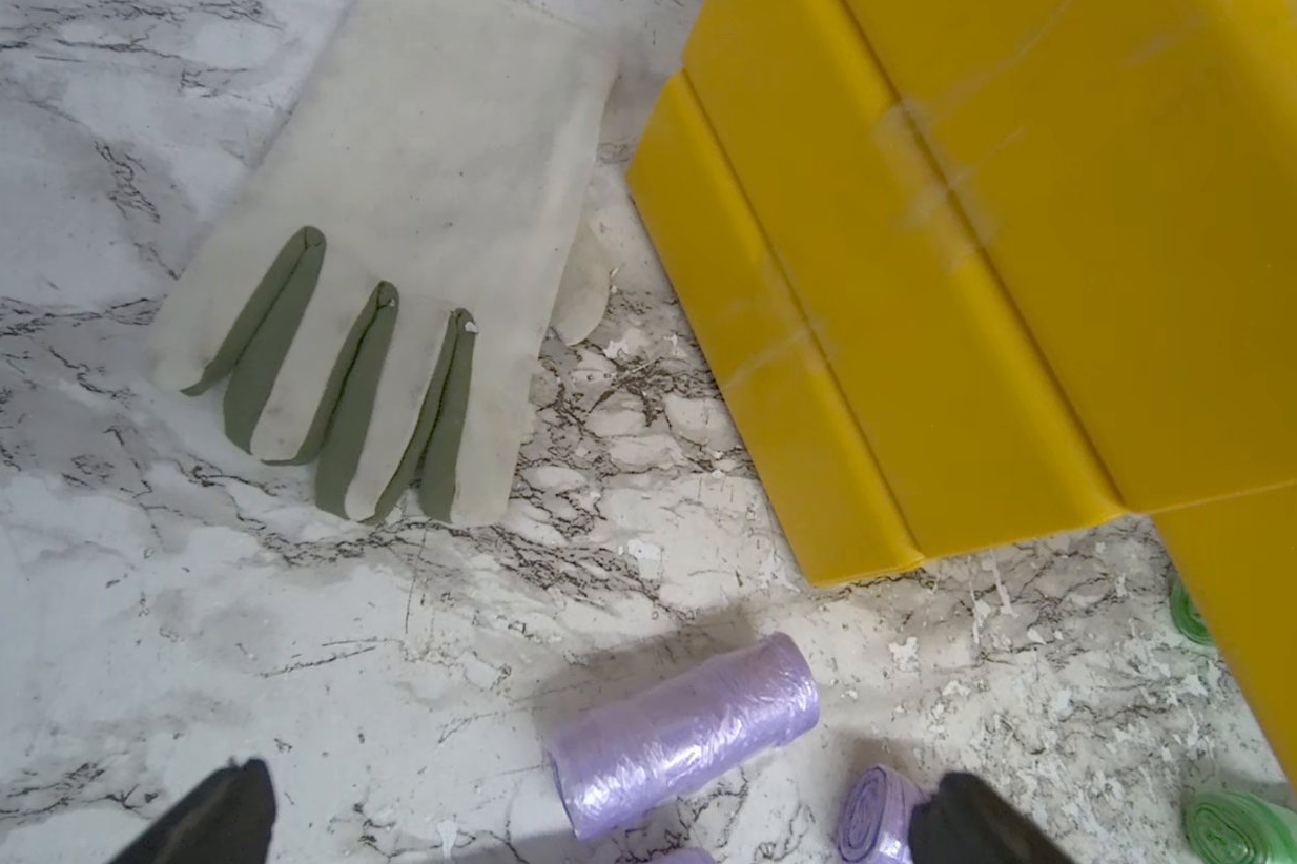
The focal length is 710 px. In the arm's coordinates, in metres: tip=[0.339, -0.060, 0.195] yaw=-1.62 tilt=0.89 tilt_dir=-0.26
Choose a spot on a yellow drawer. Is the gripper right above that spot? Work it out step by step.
Yellow drawer: pixel (790, 414)
Spot straight below the gripper: (459, 743)
Offset right in the picture ~ 0.116 m
Offset up in the picture ~ 0.111 m
Picture right, in the arm's axes = (cos(yaw), sin(yaw)) = (cos(-1.62), sin(-1.62)) = (-0.049, -0.999)
Picture up, in the arm's axes = (-sin(yaw), cos(yaw)) = (0.999, -0.049)
Move = offset right * picture right + offset up * picture up = 0.116 * (-0.049, -0.999) + 0.111 * (0.999, -0.049) = (0.105, -0.121) m
Goal = tip + move = (0.339, -0.060) + (0.105, -0.121) = (0.444, -0.181) m
Distance to move = sqrt(0.105**2 + (-0.121)**2) = 0.160 m
Lined up (within 0.02 m)? 0.160 >= 0.02, so no
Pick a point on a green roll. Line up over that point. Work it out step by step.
Green roll: pixel (1253, 843)
Spot straight below the gripper: (459, 743)
Offset right in the picture ~ 0.329 m
Offset up in the picture ~ -0.039 m
Picture right, in the arm's axes = (cos(yaw), sin(yaw)) = (cos(-1.62), sin(-1.62)) = (-0.049, -0.999)
Picture up, in the arm's axes = (-sin(yaw), cos(yaw)) = (0.999, -0.049)
Move = offset right * picture right + offset up * picture up = 0.329 * (-0.049, -0.999) + (-0.039) * (0.999, -0.049) = (-0.055, -0.327) m
Goal = tip + move = (0.339, -0.060) + (-0.055, -0.327) = (0.284, -0.387) m
Distance to move = sqrt((-0.055)**2 + (-0.327)**2) = 0.332 m
Lined up to begin with (within 0.02 m)? 0.332 >= 0.02, so no
